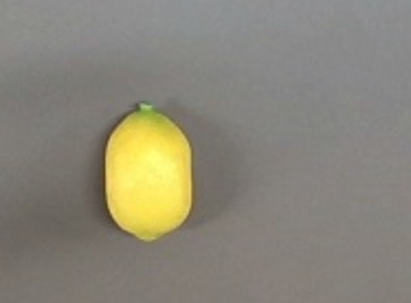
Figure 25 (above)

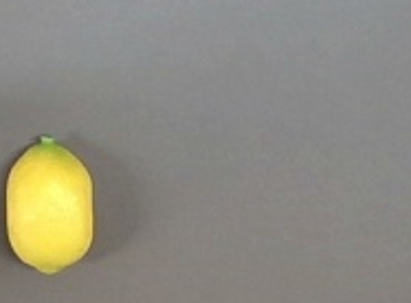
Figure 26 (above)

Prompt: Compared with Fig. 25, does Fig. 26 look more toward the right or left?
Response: right

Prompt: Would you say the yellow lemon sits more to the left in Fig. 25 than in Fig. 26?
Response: no

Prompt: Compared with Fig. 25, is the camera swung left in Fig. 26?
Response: no

